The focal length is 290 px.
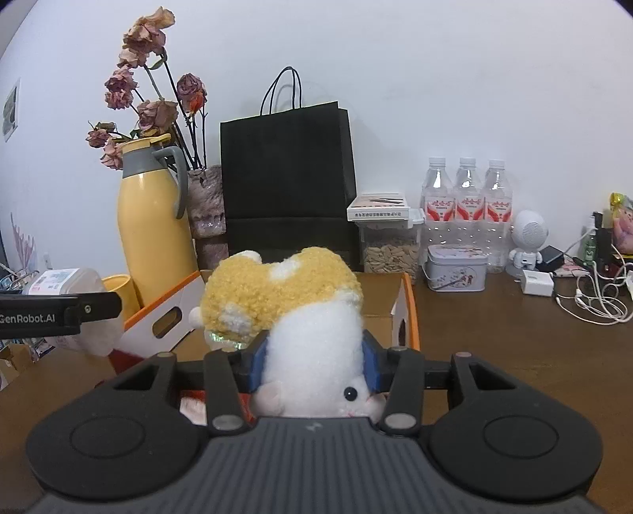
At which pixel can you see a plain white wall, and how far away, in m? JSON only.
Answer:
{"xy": [435, 79], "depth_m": 0.472}

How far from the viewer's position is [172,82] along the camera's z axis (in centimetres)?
58.9

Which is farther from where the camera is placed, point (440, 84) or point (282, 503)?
point (440, 84)

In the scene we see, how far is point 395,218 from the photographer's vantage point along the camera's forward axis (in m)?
0.45

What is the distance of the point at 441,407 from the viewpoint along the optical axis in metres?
0.24

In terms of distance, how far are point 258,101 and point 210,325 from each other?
0.58 metres

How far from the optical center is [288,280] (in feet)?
0.50

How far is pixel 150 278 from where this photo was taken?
467 mm

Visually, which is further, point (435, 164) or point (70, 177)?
point (70, 177)

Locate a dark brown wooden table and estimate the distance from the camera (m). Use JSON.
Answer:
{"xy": [514, 356], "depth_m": 0.293}

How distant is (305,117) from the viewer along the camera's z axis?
0.47 m

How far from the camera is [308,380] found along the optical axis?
0.335 ft

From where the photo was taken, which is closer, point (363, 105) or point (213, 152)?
point (363, 105)

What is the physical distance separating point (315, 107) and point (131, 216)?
14.49 inches

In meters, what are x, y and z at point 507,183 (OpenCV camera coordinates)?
(0.375, -0.159, 0.474)

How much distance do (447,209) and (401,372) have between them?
19.91 inches

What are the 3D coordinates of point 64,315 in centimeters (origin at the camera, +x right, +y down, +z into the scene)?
(-13.7, 2.8, 11.6)

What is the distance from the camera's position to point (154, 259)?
0.46 metres

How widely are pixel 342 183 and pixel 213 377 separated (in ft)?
1.47
